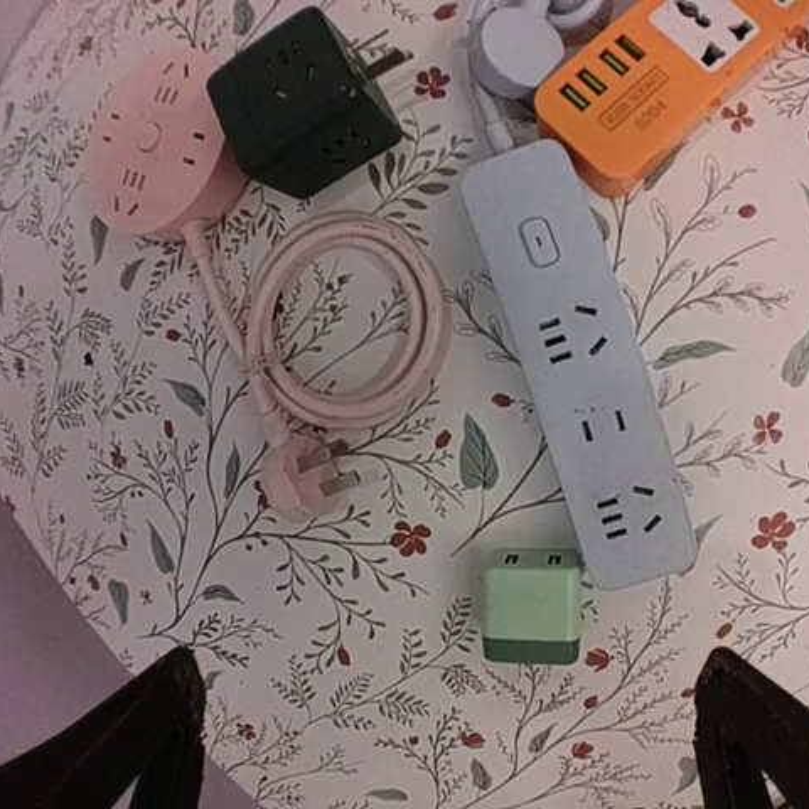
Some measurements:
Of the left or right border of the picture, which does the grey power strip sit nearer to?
Right
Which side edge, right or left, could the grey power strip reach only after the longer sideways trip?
Left
